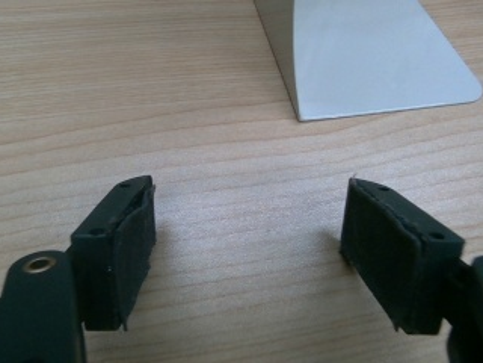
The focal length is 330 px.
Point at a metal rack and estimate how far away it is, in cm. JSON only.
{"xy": [366, 56], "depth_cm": 15.1}
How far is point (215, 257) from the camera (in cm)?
10.4
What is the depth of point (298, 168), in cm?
12.0
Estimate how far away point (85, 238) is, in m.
0.063
